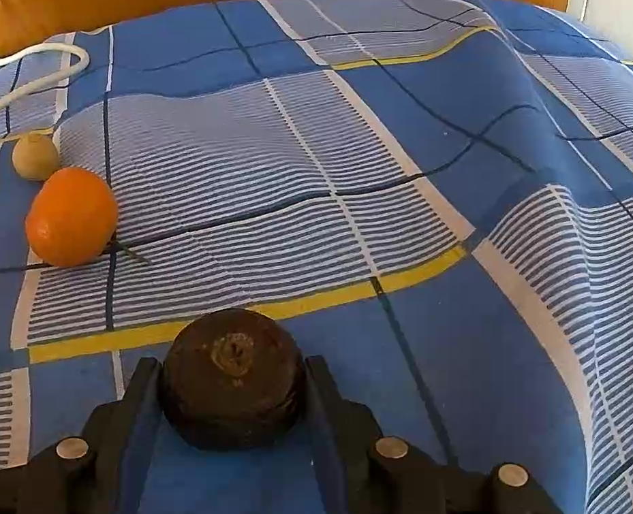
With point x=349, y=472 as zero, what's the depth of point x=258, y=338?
38 millimeters

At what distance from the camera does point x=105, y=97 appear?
209 millimeters

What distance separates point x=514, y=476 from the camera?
71 millimeters

